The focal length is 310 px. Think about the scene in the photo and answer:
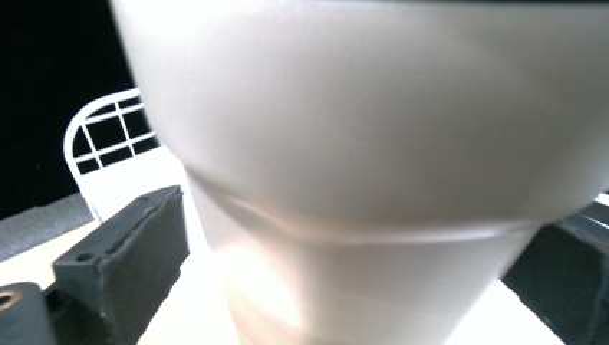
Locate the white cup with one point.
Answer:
(359, 166)

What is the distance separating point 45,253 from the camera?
0.423 meters

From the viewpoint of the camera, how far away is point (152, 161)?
0.253 meters
